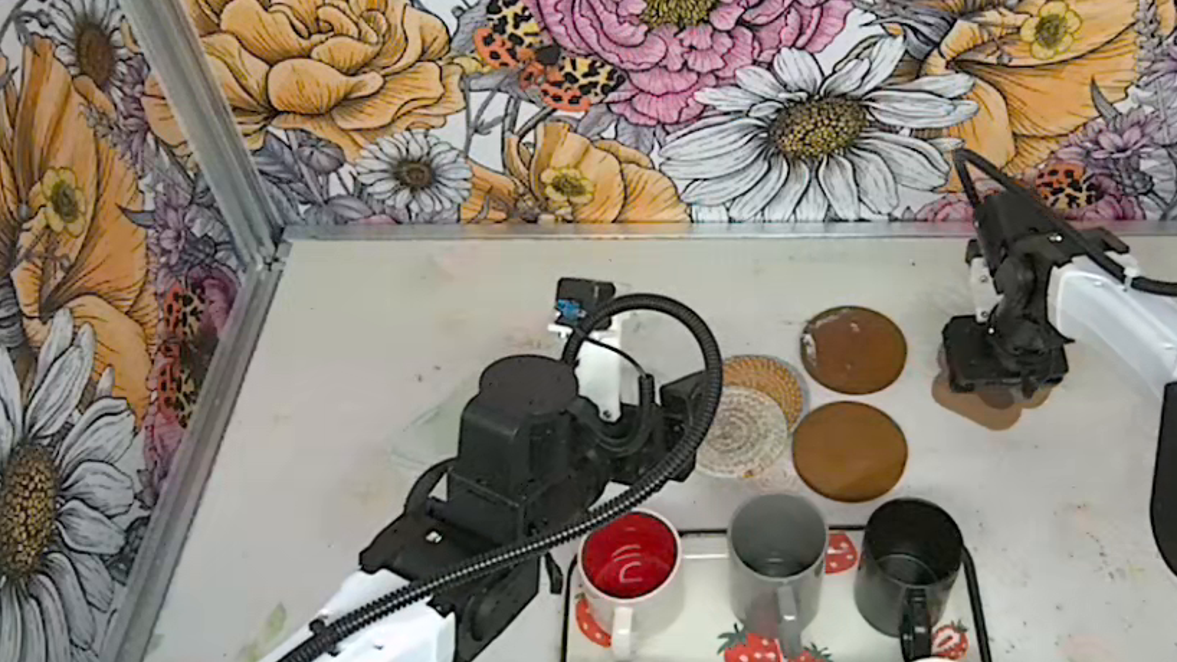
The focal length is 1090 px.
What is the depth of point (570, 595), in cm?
93.6
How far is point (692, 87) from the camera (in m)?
1.143
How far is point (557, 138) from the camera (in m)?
1.191
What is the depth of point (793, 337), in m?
1.151
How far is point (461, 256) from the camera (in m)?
1.239
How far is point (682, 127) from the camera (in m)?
1.182
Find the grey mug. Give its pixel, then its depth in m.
(776, 547), 0.910 m
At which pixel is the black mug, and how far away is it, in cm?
(910, 560), 94.8 cm
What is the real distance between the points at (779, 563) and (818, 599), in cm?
5.0
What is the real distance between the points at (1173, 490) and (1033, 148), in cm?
61.8
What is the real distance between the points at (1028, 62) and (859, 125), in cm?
18.6
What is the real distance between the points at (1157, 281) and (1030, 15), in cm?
42.6
